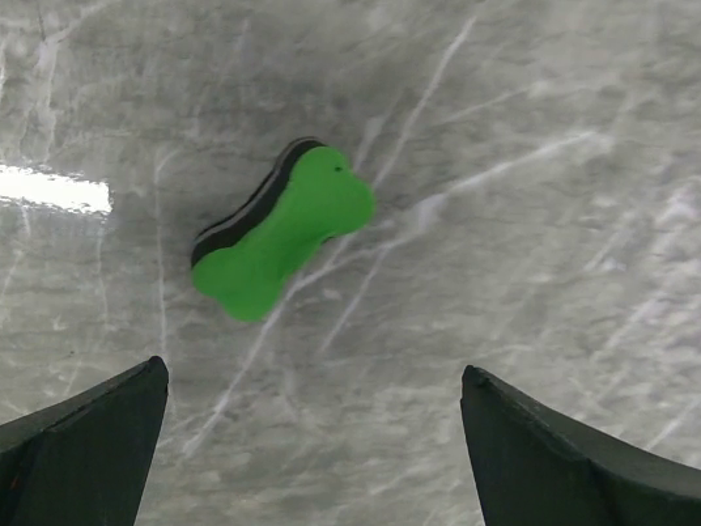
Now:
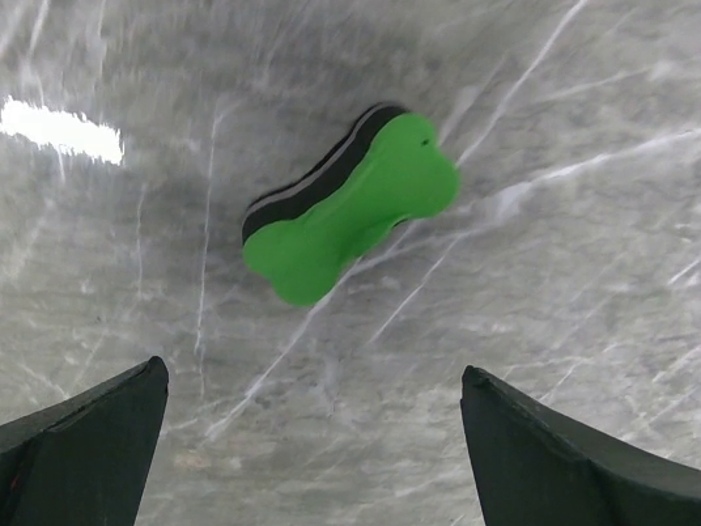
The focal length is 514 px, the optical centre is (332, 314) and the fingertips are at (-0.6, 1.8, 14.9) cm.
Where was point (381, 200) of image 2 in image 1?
[305, 223]
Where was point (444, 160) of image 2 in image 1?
[358, 182]
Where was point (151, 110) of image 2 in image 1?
[99, 165]
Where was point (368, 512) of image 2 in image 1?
[346, 513]
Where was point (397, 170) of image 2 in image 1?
[316, 195]
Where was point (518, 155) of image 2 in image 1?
[428, 171]
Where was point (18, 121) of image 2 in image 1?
out of view
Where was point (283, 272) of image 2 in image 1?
[229, 294]
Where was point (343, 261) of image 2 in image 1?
[281, 278]
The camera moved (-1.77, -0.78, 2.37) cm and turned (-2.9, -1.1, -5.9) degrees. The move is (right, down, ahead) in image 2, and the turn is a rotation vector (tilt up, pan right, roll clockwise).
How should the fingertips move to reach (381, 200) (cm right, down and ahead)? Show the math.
Match in image 1: (305, 223)
Lens distortion: small
Corrected for the turn = (305, 223) rotated by (2.9, 1.1, 5.9) degrees = (326, 194)
Parallax in x = 326 − 381 = -55 px
Pixels from centre = 326 − 332 = -6 px
Depth = (focal length × move right − pixels from centre × move ahead) ÷ parallax = (514 × (-1.77) − (-6) × 2.37) ÷ (-55) = (-909.78 − (-14.22)) ÷ (-55) = -895.56 ÷ (-55) = 16.3 cm
Right of the camera = (x − centre x) × depth ÷ focal length = (381 − 332) × 16.3 ÷ 514 = 1.6 cm
Down from the camera = (y − centre y) × depth ÷ focal length = (200 − 314) × 16.3 ÷ 514 = -3.6 cm
Offset = (right, down, depth) − fingertips = (1.6, -3.6, 16.3) − (-0.6, 1.8, 14.9) = (2.2, -5.4, 1.4) cm
Would closing now pinch that exact spot? no
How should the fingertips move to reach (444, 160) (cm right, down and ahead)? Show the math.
Match in image 1: (358, 182)
Lens distortion: small
Corrected for the turn = (358, 182) rotated by (2.9, 1.1, 5.9) degrees = (383, 158)
Parallax in x = 383 − 444 = -61 px
Pixels from centre = 383 − 332 = 51 px
Depth = (focal length × move right − pixels from centre × move ahead) ÷ parallax = (514 × (-1.77) − 51 × 2.37) ÷ (-61) = (-909.78 − 120.87) ÷ (-61) = -1030.65 ÷ (-61) = 16.9 cm
Right of the camera = (x − centre x) × depth ÷ focal length = (444 − 332) × 16.9 ÷ 514 = 3.7 cm
Down from the camera = (y − centre y) × depth ÷ focal length = (160 − 314) × 16.9 ÷ 514 = -5.1 cm
Offset = (right, down, depth) − fingertips = (3.7, -5.1, 16.9) − (-0.6, 1.8, 14.9) = (4.3, -6.9, 2.0) cm
Would closing now pinch that exact spot? no
